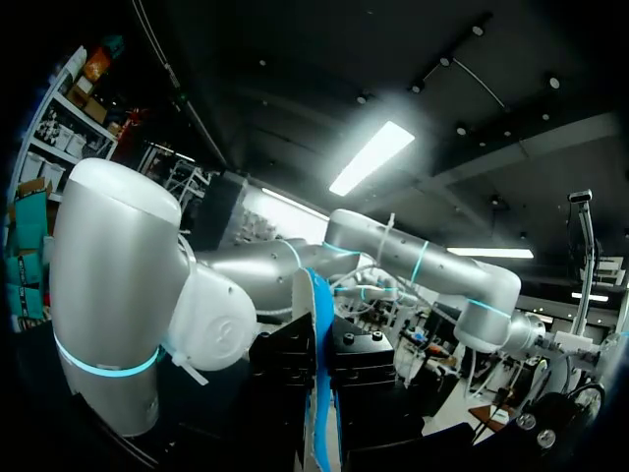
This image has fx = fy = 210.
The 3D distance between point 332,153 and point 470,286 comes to 3.05 meters.
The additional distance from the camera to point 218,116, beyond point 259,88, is 0.69 meters.
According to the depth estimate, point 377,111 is 1.93 meters from the camera.
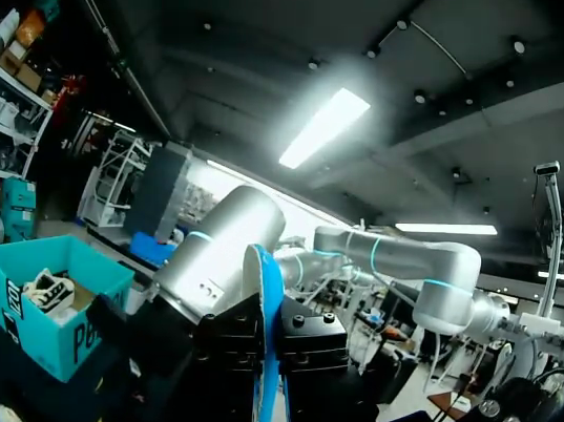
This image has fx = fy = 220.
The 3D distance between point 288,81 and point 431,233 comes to 4.10 meters.
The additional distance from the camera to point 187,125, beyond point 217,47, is 1.96 meters.
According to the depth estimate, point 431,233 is 4.01 meters from the camera.
